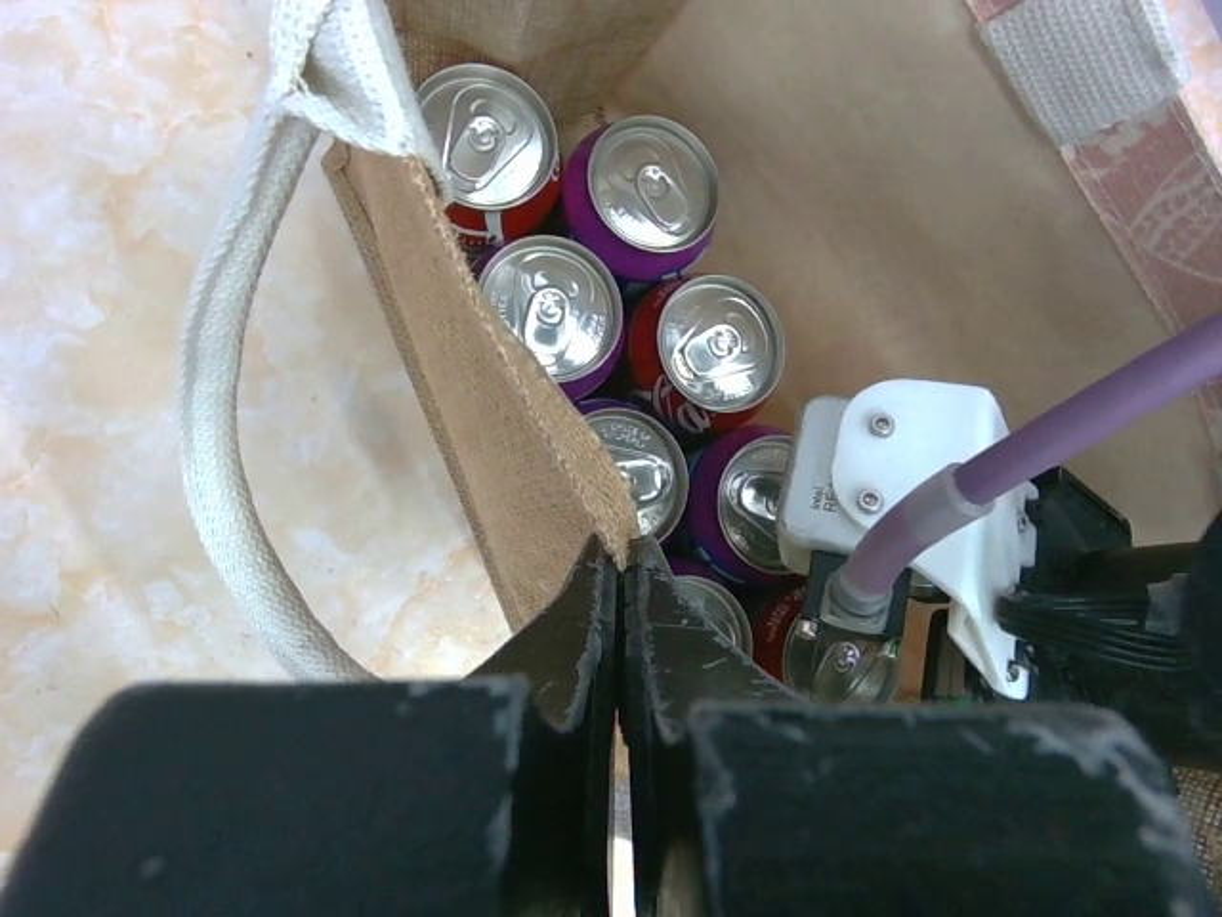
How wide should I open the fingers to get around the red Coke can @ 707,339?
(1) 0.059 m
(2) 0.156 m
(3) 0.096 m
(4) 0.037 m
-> (1)
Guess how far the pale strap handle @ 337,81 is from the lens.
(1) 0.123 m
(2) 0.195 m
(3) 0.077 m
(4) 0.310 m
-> (1)
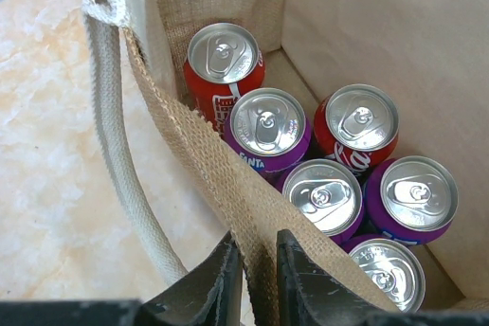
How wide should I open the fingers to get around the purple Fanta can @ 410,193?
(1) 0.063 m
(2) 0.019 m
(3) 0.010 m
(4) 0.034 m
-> (1)
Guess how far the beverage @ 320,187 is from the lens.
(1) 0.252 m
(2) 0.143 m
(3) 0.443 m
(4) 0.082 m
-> (1)
